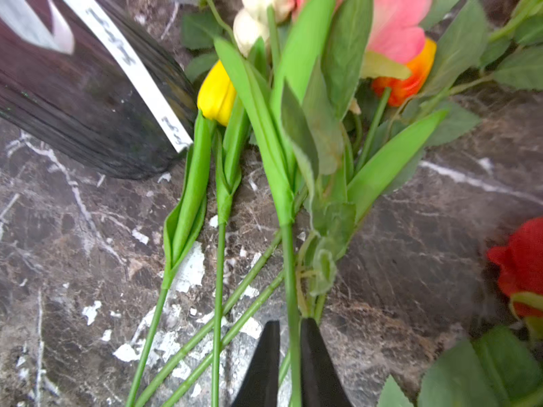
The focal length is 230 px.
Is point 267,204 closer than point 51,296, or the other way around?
point 267,204

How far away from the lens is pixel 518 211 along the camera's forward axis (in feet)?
0.452

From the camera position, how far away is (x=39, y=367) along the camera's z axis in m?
0.203

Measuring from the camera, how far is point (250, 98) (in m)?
0.125

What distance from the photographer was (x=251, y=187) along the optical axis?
0.611 ft

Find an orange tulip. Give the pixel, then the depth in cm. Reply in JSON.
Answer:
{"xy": [410, 81], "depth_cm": 14.1}

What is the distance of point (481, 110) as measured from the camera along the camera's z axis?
15.4 cm

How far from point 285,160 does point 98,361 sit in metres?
0.215

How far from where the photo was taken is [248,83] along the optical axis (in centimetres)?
12.5

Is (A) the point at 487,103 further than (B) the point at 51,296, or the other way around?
(B) the point at 51,296

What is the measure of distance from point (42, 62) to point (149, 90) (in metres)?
0.047

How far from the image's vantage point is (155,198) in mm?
207

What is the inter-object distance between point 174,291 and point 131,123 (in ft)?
0.391

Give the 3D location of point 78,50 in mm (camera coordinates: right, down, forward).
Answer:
(-89, -66, 111)

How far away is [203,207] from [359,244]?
0.123 m

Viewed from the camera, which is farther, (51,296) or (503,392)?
(51,296)

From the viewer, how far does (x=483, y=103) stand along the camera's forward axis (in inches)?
6.07

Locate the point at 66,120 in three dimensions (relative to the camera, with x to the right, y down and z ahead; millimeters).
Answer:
(-116, -44, 137)

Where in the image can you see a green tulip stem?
(287,267)
